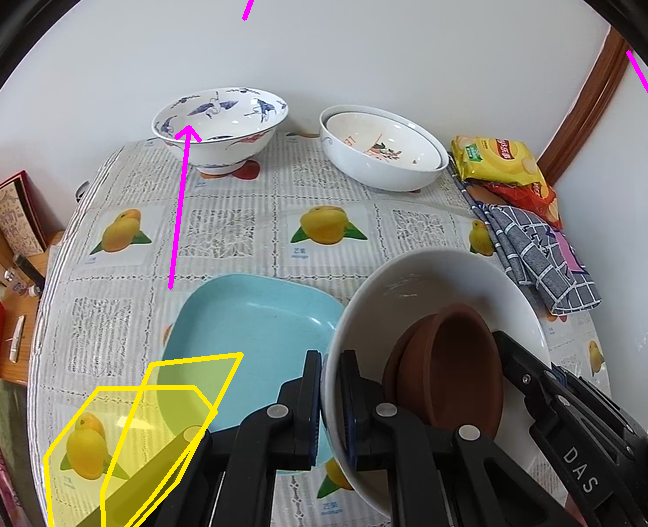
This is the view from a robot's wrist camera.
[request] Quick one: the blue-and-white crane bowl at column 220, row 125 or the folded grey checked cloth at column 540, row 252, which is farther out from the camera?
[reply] Looks like the blue-and-white crane bowl.
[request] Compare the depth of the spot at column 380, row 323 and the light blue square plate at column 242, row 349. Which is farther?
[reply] I'd go with the light blue square plate at column 242, row 349.
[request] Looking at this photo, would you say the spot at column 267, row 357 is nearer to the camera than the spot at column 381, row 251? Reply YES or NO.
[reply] YES
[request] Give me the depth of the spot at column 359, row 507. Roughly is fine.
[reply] Around 15 cm.
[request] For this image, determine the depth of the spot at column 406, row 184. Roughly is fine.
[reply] Maybe 33 cm.
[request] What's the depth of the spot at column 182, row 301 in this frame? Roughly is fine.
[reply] The spot at column 182, row 301 sits about 22 cm away.
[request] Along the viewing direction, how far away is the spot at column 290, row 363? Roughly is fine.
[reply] 20 cm.
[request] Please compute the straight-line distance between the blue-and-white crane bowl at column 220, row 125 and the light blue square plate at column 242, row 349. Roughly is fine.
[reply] I'd say 34 cm.
